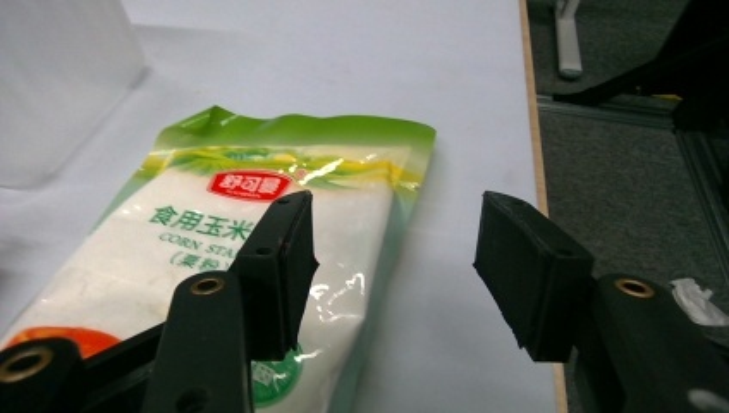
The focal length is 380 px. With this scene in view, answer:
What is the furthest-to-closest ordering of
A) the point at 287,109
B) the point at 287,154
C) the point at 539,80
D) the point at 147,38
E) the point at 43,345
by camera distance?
the point at 539,80
the point at 147,38
the point at 287,109
the point at 287,154
the point at 43,345

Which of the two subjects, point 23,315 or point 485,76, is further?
point 485,76

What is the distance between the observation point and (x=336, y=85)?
0.819 feet

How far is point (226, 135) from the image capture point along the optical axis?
0.711ft

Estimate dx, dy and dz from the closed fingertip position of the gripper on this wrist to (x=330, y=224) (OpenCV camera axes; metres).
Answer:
(-0.022, 0.001, 0.043)

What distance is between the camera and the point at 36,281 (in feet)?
0.575

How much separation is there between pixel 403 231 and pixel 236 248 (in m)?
0.074

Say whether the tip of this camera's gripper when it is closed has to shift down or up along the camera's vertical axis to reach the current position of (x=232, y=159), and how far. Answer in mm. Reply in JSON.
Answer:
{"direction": "up", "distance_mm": 31}

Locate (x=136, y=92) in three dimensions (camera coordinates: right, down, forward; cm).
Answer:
(-15.7, -7.9, 25.6)

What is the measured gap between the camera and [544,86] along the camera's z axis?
123.1 centimetres

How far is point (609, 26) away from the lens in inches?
56.79

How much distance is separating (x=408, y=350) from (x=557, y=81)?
4.426 feet

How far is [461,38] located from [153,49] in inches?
9.23

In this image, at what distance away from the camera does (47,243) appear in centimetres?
18.8

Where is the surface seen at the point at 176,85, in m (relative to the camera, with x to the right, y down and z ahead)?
(-0.131, -0.084, 0.259)

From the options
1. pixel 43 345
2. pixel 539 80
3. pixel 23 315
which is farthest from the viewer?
pixel 539 80

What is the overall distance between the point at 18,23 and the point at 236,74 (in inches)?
4.45

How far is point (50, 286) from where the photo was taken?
5.66 inches

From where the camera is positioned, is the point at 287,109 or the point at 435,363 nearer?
the point at 435,363

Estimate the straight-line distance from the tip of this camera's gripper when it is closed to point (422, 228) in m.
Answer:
0.072

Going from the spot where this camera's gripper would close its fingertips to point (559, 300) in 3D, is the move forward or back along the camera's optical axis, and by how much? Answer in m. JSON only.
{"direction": "back", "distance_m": 0.041}

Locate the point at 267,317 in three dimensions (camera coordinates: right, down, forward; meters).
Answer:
(-0.019, 0.022, 0.073)

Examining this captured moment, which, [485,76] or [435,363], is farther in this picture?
[485,76]

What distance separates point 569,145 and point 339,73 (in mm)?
952

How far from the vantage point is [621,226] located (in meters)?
0.859

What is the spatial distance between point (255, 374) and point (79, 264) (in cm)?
9.6

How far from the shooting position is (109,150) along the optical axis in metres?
0.224
